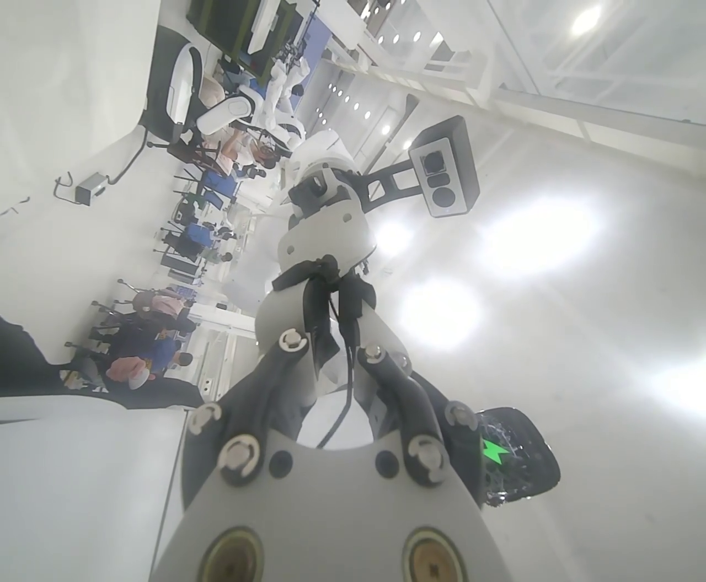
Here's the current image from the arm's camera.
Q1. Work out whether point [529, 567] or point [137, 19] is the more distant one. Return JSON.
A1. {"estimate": "point [529, 567]"}

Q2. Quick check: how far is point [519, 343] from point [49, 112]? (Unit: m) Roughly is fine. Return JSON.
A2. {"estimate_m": 5.0}

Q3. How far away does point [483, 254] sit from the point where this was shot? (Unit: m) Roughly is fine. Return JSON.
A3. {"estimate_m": 4.5}

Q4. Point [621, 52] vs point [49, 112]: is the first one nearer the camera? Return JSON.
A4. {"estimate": false}

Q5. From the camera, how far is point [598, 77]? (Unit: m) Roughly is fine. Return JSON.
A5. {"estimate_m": 3.8}

